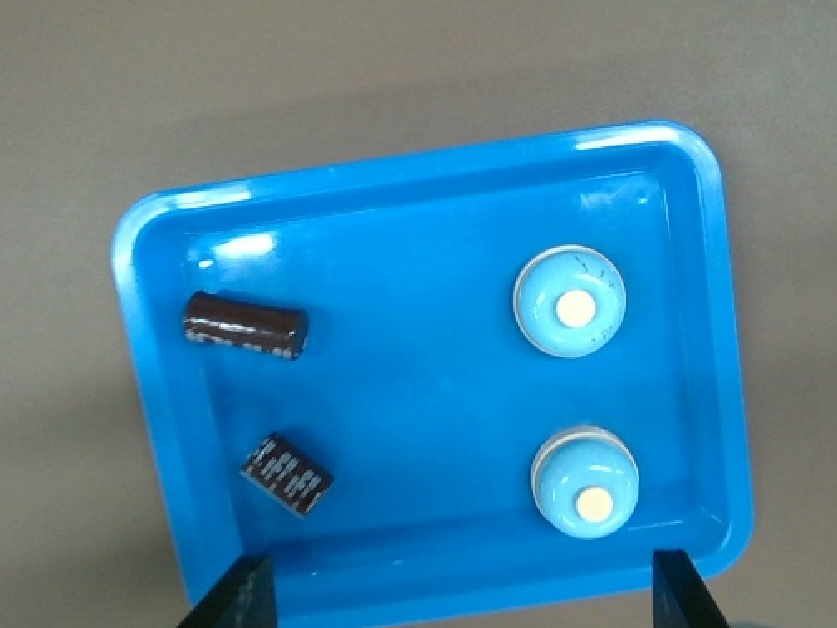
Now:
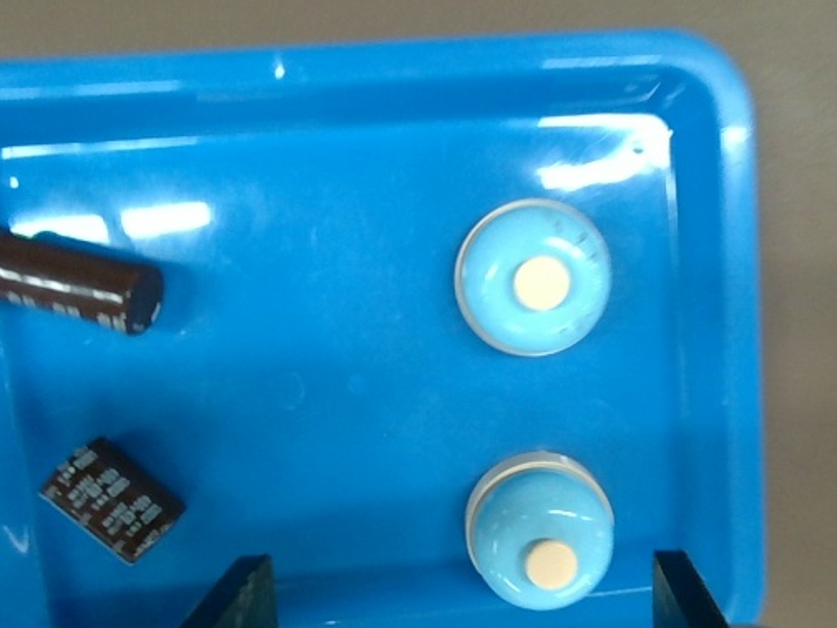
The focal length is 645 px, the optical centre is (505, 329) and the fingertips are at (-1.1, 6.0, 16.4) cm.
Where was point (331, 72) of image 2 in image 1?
[417, 171]
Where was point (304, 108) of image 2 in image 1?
[400, 195]
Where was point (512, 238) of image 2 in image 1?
[553, 277]
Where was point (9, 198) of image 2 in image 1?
[203, 270]
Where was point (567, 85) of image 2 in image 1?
[583, 162]
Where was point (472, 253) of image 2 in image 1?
[524, 287]
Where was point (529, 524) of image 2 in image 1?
[577, 477]
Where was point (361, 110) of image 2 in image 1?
[437, 191]
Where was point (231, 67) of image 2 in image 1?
[346, 173]
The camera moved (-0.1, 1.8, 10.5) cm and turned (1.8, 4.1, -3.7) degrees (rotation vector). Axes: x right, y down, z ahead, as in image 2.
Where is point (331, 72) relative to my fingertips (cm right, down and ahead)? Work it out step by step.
Match in image 1: (417, 171)
Lens distortion: small
Without the rotation = (417, 171) rotated by (-1.8, -4.1, 3.7) degrees = (380, 184)
Parallax in y = 184 - 72 = 112 px
Pixels from centre = 184 - 329 = -145 px
Depth = (focal length * move down - pixels from centre * move ahead) / parallax = (645 * 1.8 - (-145) * 10.5) / 112 = (1161 - (-1522.5)) / 112 = 2683.5 / 112 = 24.0 cm
Right of the camera = (x - centre x) * depth / focal length = (331 - 505) * 24.0 / 645 = -6.5 cm
Down from the camera = (y - centre y) * depth / focal length = (72 - 329) * 24.0 / 645 = -9.6 cm
From the fingertips = (right, down, depth) - fingertips = (-6.5, -9.6, 24.0) - (-1.1, 6.0, 16.4) = (-5.4, -15.6, 7.6) cm
Between the fingers? no
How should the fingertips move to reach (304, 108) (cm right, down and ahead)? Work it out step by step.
Match in image 1: (400, 195)
Lens distortion: small
Without the rotation = (400, 195) rotated by (-1.8, -4.1, 3.7) degrees = (361, 206)
Parallax in y = 206 - 108 = 98 px
Pixels from centre = 206 - 329 = -123 px
Depth = (focal length * move down - pixels from centre * move ahead) / parallax = (645 * 1.8 - (-123) * 10.5) / 98 = (1161 - (-1291.5)) / 98 = 2452.5 / 98 = 25.0 cm
Right of the camera = (x - centre x) * depth / focal length = (304 - 505) * 25.0 / 645 = -7.8 cm
Down from the camera = (y - centre y) * depth / focal length = (108 - 329) * 25.0 / 645 = -8.6 cm
From the fingertips = (right, down, depth) - fingertips = (-7.8, -8.6, 25.0) - (-1.1, 6.0, 16.4) = (-6.7, -14.6, 8.6) cm
Between the fingers? no
